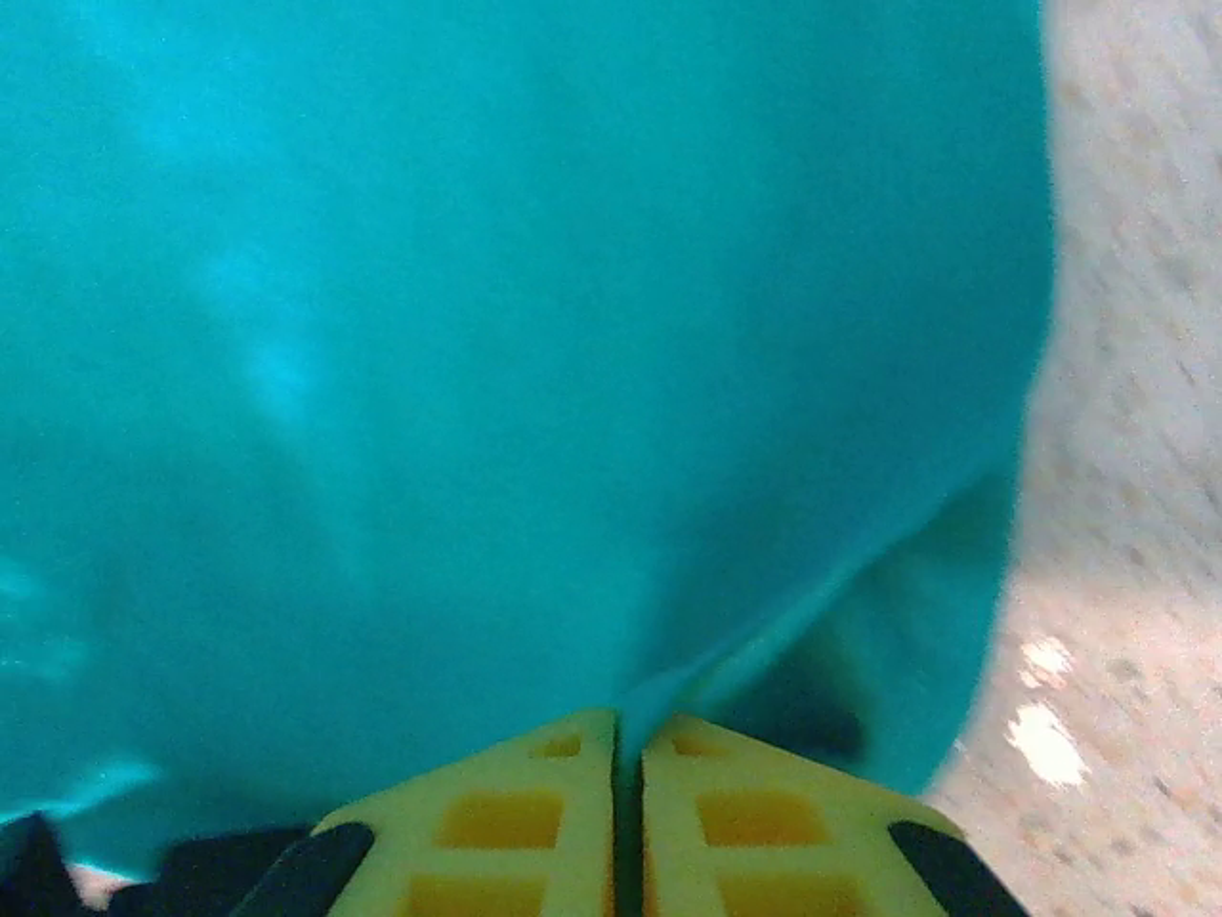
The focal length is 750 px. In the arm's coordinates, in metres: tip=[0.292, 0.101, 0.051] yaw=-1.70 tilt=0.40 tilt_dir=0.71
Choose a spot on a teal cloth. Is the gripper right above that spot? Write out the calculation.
Teal cloth: pixel (489, 371)
Going straight down, the gripper lands at: (693, 618)
Error right in the image ≈ -0.038 m
Error up in the image ≈ 0.042 m
Image right, in the arm's axes = (cos(yaw), sin(yaw)) = (cos(-1.70), sin(-1.70)) = (-0.129, -0.992)
Image up, in the arm's axes = (-sin(yaw), cos(yaw)) = (0.992, -0.129)
Move = error right × image right + error up × image up = -0.038 × (-0.129, -0.992) + 0.042 × (0.992, -0.129) = (0.047, 0.032) m
Goal = tip + move = (0.292, 0.101) + (0.047, 0.032) = (0.339, 0.133) m
Length of the move = √(0.047² + 0.032²) = 0.057 m
Lined up (within 0.02 m)? 0.057 ≥ 0.02, so no
